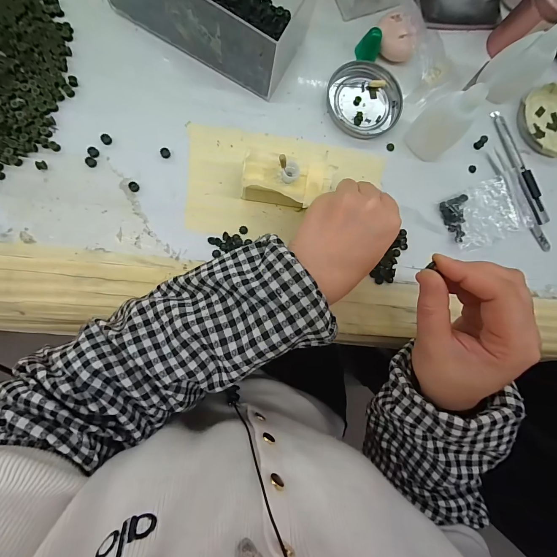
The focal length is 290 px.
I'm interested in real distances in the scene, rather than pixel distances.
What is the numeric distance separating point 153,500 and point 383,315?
236 mm

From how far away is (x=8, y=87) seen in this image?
26.2cm

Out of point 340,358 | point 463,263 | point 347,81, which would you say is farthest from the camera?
point 340,358

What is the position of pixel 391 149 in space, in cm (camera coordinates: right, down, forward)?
(12.0, -13.7, 31.1)

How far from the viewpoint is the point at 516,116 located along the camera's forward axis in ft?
1.08

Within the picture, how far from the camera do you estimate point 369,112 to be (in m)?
0.31

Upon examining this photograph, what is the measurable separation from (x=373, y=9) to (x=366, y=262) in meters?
0.30

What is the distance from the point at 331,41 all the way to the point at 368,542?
434mm

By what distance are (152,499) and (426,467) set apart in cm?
22.6

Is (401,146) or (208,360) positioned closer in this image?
(208,360)

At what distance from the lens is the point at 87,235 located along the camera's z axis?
270mm

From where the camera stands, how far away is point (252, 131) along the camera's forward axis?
296 millimetres

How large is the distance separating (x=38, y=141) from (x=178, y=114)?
0.415ft

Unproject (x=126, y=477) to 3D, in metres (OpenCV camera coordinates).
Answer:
(-0.093, 0.122, 0.180)

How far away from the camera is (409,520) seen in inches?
7.95

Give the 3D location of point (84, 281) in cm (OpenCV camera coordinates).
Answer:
(-17.2, 0.2, 26.1)

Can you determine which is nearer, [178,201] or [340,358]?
[178,201]

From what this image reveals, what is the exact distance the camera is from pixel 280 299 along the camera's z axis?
0.19 m

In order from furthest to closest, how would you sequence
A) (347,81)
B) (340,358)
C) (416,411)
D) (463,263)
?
1. (340,358)
2. (347,81)
3. (416,411)
4. (463,263)

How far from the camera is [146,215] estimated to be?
0.910 feet

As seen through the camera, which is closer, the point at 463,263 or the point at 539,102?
the point at 463,263

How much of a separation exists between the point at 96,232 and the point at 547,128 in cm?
50.0

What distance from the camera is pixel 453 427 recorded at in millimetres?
206
